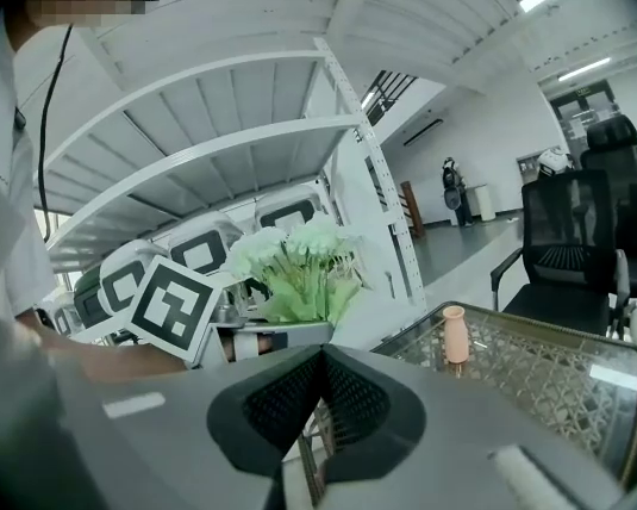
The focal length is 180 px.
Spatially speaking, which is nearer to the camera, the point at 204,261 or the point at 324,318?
the point at 324,318

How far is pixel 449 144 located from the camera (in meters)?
2.892

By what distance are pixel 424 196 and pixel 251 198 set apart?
4259 mm

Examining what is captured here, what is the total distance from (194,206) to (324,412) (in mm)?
1136

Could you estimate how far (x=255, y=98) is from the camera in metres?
0.764

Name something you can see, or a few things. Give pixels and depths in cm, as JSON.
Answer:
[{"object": "flowers", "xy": [301, 263], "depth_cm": 19.2}, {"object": "vase", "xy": [455, 333], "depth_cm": 31.5}]

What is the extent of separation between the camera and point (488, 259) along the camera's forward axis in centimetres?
151.2

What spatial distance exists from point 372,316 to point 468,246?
2202 mm

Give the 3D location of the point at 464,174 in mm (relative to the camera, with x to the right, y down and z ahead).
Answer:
(2940, -1648, 2852)

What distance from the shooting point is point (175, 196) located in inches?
27.30

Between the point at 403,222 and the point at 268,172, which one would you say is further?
the point at 268,172

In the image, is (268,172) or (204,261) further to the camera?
(268,172)

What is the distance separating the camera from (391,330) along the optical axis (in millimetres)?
654

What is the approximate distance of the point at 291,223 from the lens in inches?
28.91

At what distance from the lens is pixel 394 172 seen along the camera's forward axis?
174.49 inches

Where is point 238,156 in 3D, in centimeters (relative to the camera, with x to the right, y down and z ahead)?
(-31.5, -38.7, 63.2)

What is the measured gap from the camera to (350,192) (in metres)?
1.091

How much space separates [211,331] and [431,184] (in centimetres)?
474.8
